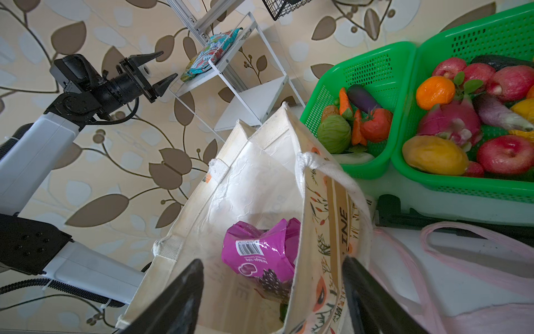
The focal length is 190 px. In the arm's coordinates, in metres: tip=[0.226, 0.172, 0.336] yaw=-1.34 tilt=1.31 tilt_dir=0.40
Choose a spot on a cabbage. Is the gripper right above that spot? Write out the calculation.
Cabbage: pixel (334, 129)
Where the gripper would land: (387, 330)
Error right in the image: about 0.040 m (measured parallel to the ground, though from here the point appears left of the landing spot)
Error up in the image: about 0.343 m
Image right, in the arm's axes = (cos(yaw), sin(yaw)) = (cos(-1.34), sin(-1.34)) = (0.229, -0.973)
Image up, in the arm's axes = (-sin(yaw), cos(yaw)) = (0.973, 0.229)
Move = error right * image right + error up * image up = 0.040 * (0.229, -0.973) + 0.343 * (0.973, 0.229) = (0.343, 0.040) m
Target = tip + move = (0.226, 0.172) + (0.343, 0.040) = (0.569, 0.212) m
Length of the move = sqrt(0.343^2 + 0.040^2) = 0.345 m
Lined up (within 0.02 m)? 0.345 >= 0.02, so no
